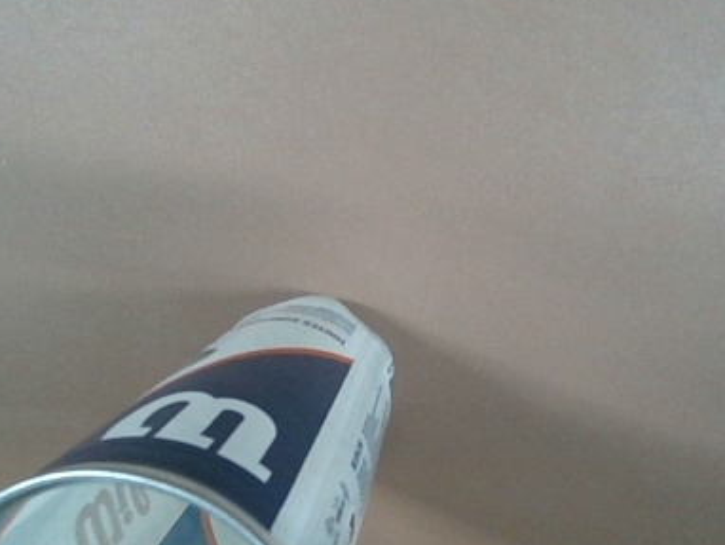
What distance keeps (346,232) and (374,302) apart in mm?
33

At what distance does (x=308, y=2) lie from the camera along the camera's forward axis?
307mm

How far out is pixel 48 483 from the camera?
0.471 feet

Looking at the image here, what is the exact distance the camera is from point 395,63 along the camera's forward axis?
305mm

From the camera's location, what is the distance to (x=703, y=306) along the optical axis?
0.988ft

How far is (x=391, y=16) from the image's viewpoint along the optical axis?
30.3 cm

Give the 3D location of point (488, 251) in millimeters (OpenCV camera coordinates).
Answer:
(53, -8, 311)

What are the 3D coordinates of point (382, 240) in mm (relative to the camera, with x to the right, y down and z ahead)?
(8, -13, 316)

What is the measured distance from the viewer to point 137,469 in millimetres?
141

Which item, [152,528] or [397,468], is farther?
[397,468]

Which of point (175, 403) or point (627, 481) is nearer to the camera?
point (175, 403)

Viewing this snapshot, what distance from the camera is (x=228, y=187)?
1.058 ft

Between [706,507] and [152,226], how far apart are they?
27.5 centimetres

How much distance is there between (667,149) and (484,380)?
0.119 meters

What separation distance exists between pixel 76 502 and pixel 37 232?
0.190 m

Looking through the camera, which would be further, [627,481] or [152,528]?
[627,481]

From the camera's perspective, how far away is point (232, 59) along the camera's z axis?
314mm

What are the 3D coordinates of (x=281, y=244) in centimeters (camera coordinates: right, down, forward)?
(-3.5, -1.2, 32.3)

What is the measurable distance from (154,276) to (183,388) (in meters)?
0.158

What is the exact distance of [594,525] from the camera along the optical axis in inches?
12.64

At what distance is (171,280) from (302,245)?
63 millimetres

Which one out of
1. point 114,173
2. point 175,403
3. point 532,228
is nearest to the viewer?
point 175,403

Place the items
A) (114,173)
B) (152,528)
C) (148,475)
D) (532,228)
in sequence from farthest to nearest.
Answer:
(114,173) → (532,228) → (152,528) → (148,475)
